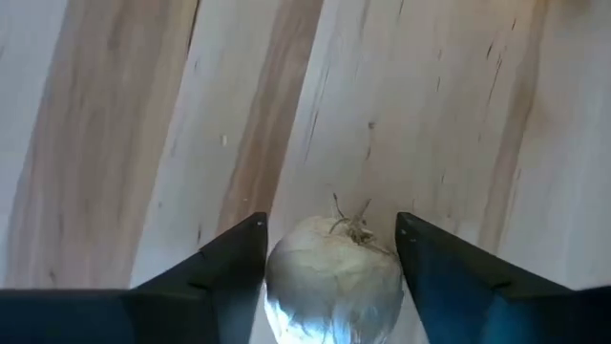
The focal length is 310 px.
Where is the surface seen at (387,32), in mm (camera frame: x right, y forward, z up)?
(32, 125, 57)

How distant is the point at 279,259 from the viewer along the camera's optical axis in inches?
3.63

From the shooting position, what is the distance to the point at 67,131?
0.356 feet

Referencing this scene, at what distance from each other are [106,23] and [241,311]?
110 millimetres

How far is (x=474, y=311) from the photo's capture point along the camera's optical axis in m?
0.065

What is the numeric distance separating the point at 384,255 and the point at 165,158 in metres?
0.084

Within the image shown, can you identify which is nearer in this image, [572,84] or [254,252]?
[254,252]

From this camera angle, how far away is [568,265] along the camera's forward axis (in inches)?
5.43

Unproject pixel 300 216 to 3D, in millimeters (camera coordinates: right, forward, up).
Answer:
(-3, 120, -16)

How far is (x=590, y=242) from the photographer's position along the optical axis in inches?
5.49

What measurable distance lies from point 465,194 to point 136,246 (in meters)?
0.132

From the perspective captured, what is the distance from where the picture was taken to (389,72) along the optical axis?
0.410 feet

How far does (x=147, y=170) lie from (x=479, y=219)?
0.135m

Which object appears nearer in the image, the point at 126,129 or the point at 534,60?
the point at 126,129

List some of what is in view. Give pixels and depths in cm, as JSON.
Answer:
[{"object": "white garlic bulb", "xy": [333, 277], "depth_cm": 8.7}]

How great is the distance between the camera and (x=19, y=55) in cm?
10.6

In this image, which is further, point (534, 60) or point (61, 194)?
point (534, 60)

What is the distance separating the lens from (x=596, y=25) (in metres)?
0.138
